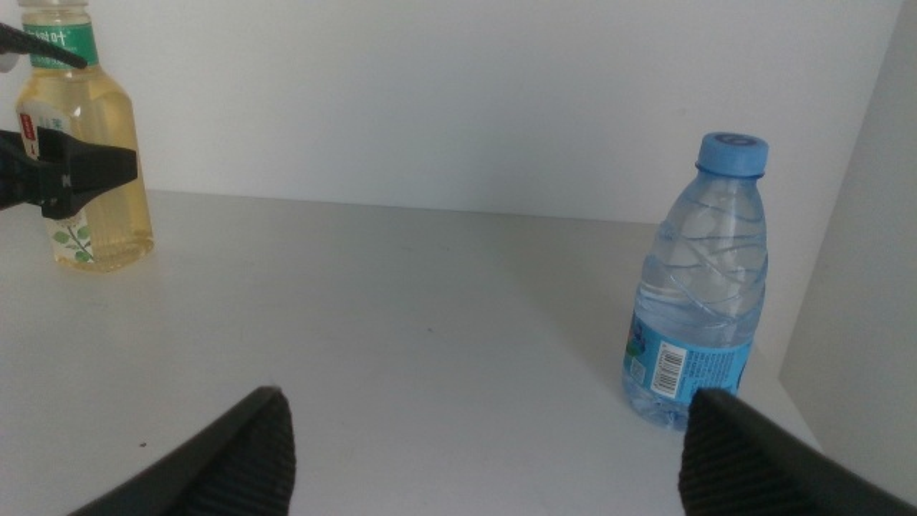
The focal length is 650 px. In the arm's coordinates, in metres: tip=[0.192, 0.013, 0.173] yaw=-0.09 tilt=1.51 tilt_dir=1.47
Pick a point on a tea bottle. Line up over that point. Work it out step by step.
Tea bottle: at (109, 112)
Where the gripper would land: below the picture
Offset right in the picture: about -0.250 m
Offset up in the picture: about 0.363 m
Picture right, in the arm's axes = (cos(yaw), sin(yaw)) = (cos(-0.09), sin(-0.09)) = (0.996, -0.090)
Picture up, in the arm's axes = (-sin(yaw), cos(yaw)) = (0.090, 0.996)
Move = offset right * picture right + offset up * picture up = -0.250 * (0.996, -0.090) + 0.363 * (0.090, 0.996) = (-0.216, 0.384) m
Target = tip + move = (0.192, 0.013) + (-0.216, 0.384) = (-0.024, 0.397) m
Length of the move = sqrt((-0.216)^2 + 0.384^2) = 0.441 m
Lined up to begin with (within 0.02 m)? 0.441 >= 0.02, so no
